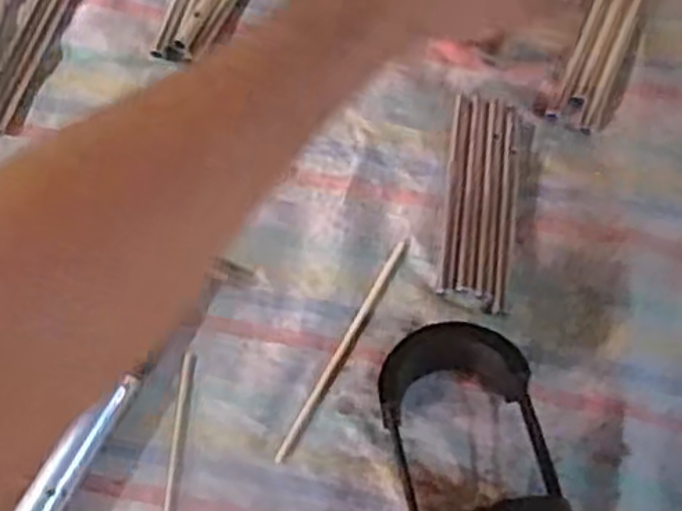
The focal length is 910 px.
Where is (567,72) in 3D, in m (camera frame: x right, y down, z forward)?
(0.121, -0.098, 0.485)

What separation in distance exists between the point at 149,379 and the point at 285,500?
0.288 feet

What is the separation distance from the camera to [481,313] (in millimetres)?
447

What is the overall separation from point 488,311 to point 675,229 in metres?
0.104

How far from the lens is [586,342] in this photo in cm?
43.8

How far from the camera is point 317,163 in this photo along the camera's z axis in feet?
1.559

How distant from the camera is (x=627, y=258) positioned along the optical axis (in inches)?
17.59

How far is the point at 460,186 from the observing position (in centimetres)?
46.7

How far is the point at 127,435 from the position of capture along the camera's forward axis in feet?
1.413

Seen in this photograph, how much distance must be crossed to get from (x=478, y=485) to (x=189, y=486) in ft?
0.437

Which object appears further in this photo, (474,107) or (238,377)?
(474,107)

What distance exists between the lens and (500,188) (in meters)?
0.468

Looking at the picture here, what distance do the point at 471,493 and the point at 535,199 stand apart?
0.151 metres

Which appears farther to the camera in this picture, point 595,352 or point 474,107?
point 474,107

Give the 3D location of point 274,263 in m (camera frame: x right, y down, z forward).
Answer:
(-0.034, 0.004, 0.459)

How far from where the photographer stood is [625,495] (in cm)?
41.4

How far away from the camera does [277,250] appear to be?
46.2cm

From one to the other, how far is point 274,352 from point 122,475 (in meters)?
0.090

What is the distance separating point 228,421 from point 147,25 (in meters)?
0.228

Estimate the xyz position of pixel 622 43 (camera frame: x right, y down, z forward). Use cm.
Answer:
(15.3, -11.5, 49.2)

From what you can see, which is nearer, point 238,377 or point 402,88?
point 238,377
